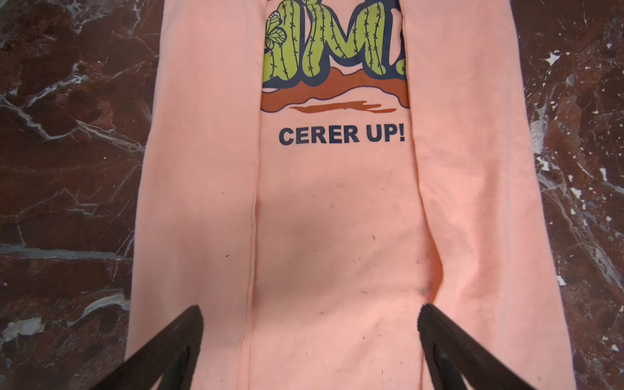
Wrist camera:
The off-center distance of the peach-pink t-shirt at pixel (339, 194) from the gripper centerline is 0.025 m right.
Along the gripper's pointing direction, the peach-pink t-shirt lies ahead of the fingertips by 0.095 m.
